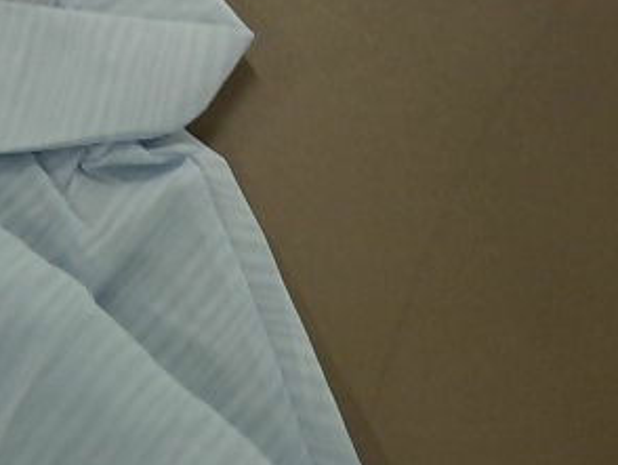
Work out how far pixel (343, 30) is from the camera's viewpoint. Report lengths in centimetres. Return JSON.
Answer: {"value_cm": 30.8}
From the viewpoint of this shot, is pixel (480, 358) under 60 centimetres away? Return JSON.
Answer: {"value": true}
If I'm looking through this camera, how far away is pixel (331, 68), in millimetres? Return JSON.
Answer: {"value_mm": 304}
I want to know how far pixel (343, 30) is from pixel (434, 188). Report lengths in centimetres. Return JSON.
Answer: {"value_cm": 6.0}
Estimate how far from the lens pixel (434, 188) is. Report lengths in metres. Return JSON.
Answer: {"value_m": 0.289}
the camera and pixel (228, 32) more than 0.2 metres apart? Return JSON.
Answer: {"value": true}
